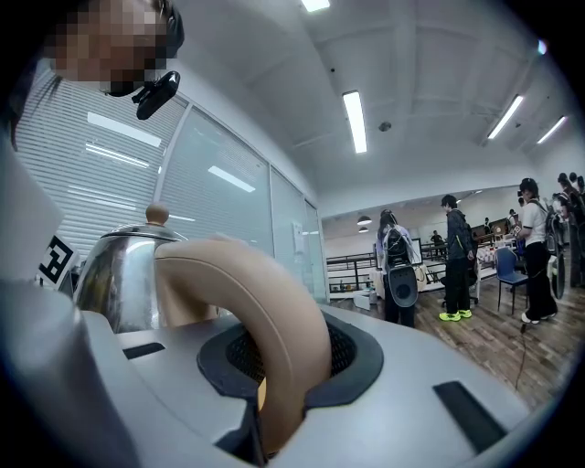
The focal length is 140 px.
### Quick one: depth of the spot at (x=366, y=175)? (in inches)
122.4

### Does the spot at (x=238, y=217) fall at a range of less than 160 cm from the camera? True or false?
True

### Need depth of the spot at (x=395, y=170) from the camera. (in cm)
278.3

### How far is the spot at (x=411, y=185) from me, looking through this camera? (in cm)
258.2

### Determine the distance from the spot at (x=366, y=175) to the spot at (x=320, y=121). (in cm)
175.3

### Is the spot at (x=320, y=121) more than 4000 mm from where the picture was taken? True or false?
False

